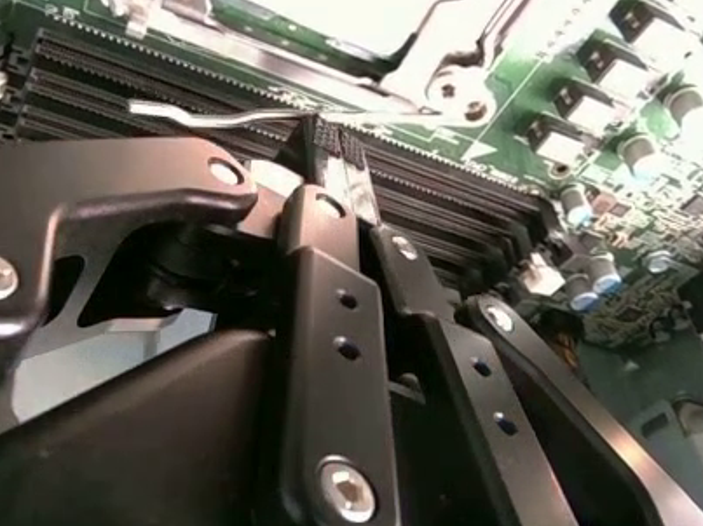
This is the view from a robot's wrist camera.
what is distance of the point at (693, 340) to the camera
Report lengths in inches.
Roughly 9.4 in from the viewpoint.

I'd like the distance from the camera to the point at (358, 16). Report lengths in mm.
Approximately 143 mm.

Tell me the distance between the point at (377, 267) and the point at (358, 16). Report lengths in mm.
It comes to 53 mm.

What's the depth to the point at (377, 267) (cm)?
12.9 cm.

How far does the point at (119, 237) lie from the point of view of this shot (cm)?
Maybe 9.8 cm.

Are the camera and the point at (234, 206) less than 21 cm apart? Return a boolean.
True

